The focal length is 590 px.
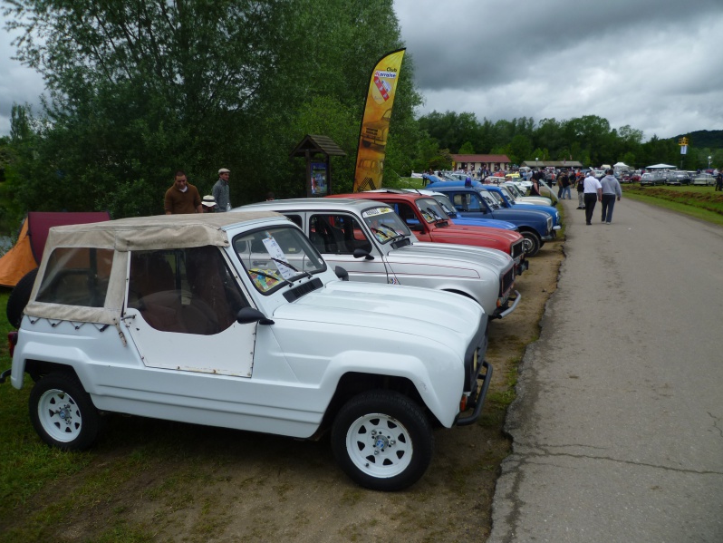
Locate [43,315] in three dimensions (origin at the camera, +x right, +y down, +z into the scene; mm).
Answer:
(-2515, 343, 4636)

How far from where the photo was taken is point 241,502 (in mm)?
3946

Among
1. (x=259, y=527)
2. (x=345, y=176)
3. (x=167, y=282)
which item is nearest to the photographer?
(x=259, y=527)

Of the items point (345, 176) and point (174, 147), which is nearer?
point (174, 147)

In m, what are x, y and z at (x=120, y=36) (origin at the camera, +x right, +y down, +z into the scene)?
(-6.67, -6.50, 16.27)

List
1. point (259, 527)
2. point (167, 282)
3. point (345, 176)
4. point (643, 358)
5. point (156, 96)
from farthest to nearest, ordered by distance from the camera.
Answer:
point (345, 176), point (156, 96), point (643, 358), point (167, 282), point (259, 527)

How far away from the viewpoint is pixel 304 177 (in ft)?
66.7

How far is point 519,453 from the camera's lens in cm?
451

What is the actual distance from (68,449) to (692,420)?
5.16 m

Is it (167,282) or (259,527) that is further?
(167,282)

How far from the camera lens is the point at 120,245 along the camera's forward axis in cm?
448

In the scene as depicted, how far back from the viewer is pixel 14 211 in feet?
68.1

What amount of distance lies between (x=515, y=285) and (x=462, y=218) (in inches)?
64.3

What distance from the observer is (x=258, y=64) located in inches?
666

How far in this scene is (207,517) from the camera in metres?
3.78

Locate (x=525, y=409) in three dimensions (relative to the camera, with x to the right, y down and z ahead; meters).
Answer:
(1.49, 1.25, 5.34)

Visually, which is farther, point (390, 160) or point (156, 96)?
point (390, 160)

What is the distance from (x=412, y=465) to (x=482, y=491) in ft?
1.84

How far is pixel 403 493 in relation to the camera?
397 cm

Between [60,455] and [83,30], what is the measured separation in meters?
14.6

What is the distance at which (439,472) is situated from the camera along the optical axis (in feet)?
14.0

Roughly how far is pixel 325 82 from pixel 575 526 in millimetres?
21995

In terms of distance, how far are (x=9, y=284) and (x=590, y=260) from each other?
1183 cm
